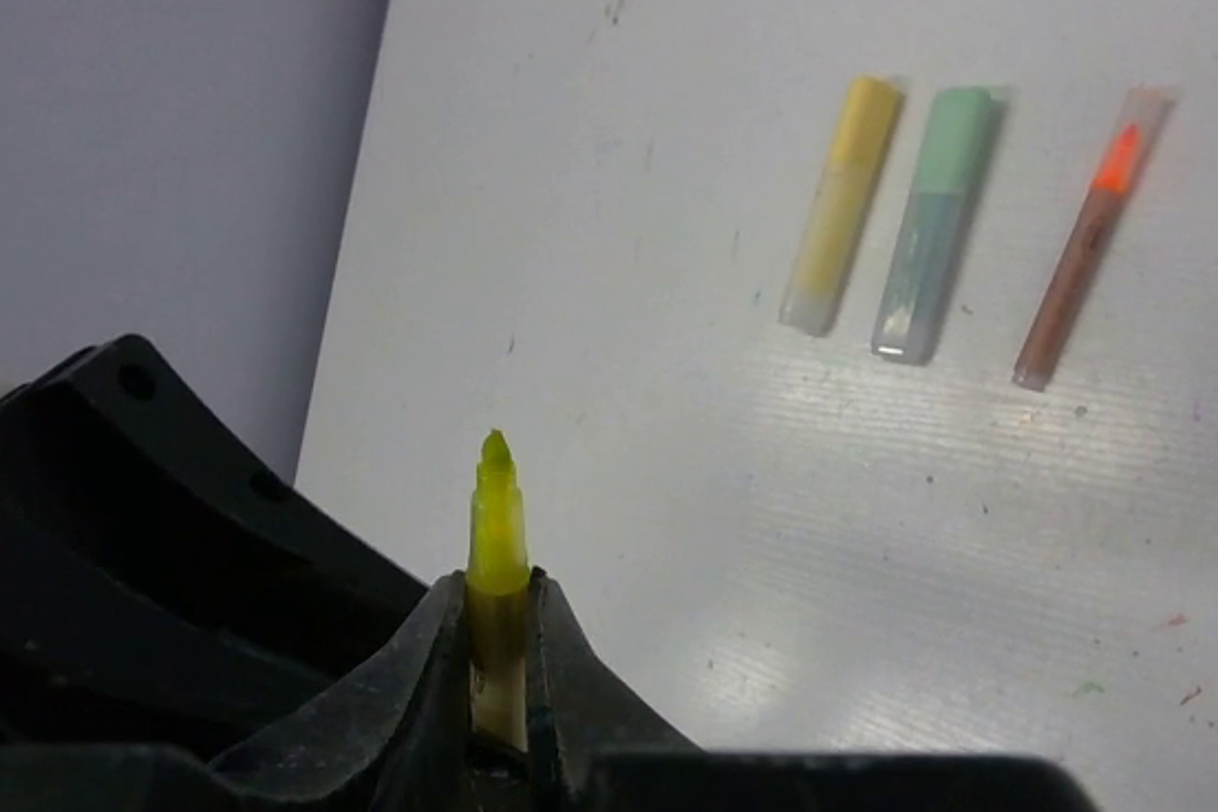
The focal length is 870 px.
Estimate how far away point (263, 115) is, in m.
0.689
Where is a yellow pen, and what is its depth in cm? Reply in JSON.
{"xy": [872, 100], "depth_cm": 39.7}
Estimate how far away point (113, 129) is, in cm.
61.5
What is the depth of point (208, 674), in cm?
14.1
